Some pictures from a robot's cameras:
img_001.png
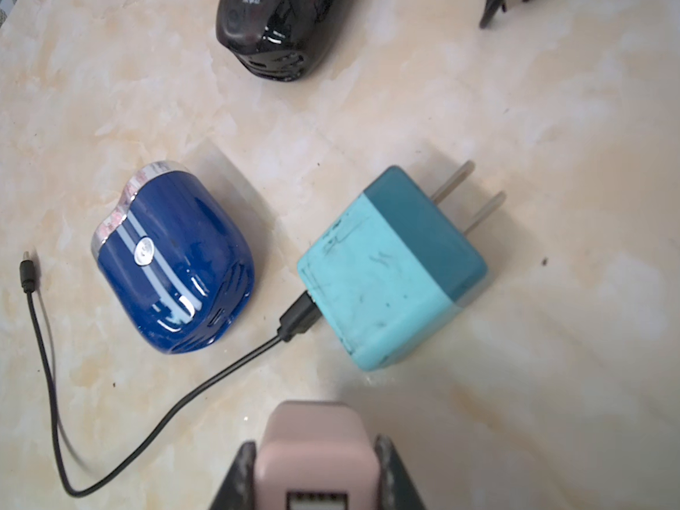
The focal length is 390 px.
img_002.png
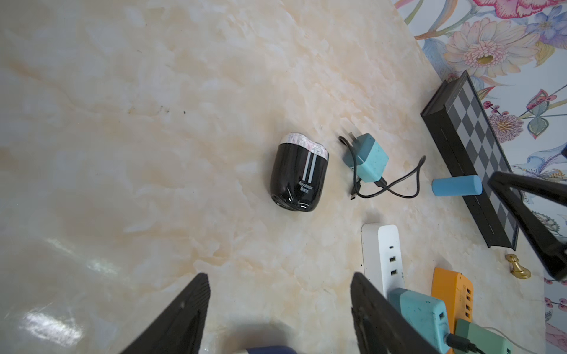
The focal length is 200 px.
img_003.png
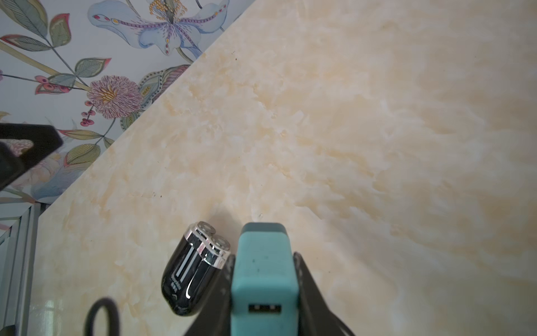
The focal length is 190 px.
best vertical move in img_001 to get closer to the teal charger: up
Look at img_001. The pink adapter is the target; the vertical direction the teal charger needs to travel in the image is down.
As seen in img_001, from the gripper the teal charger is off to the right.
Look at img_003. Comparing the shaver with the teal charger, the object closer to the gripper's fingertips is the teal charger.
